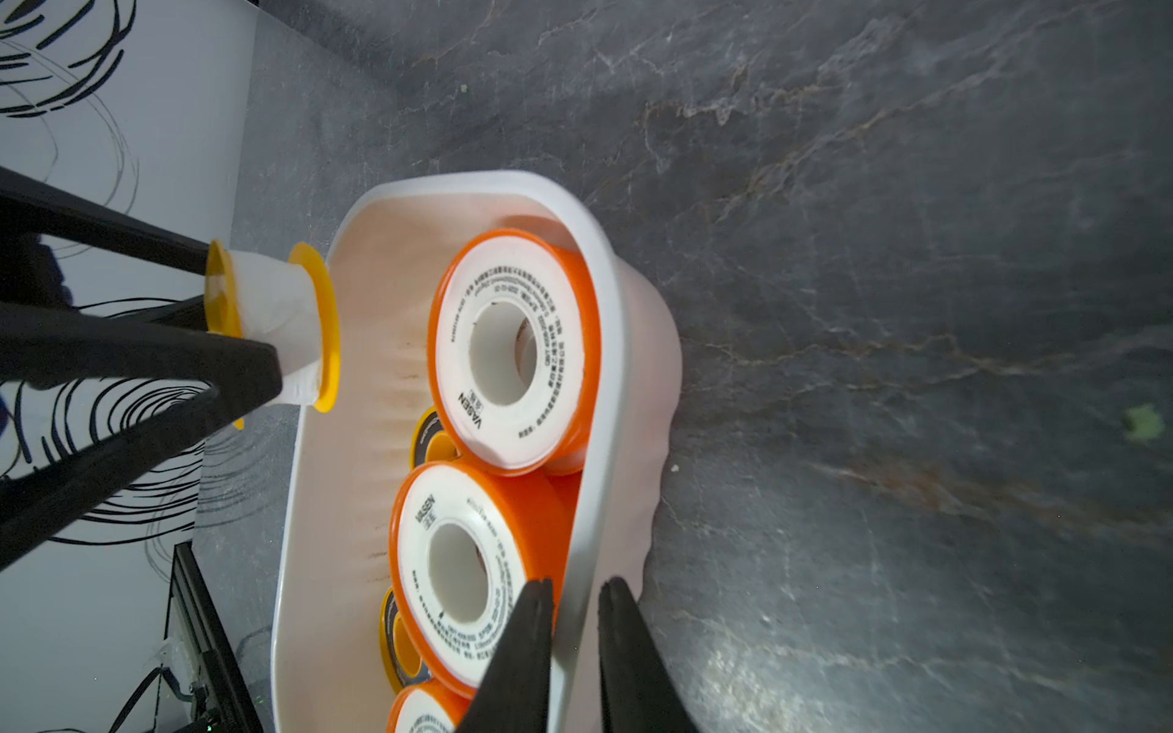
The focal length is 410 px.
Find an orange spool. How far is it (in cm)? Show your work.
Position in the image: (478, 538)
Opposite edges: (452, 689), (490, 474)
Size in pixels = √((490 − 452)² + (689 − 474)²) = 218 px
Real size ≈ 7.3 cm
Depth = focal length × real size ÷ size in pixels = 410 × 7.3 ÷ 218 = 13.7 cm
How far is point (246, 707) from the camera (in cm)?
39.9
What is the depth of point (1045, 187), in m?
0.096
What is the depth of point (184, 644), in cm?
53.1
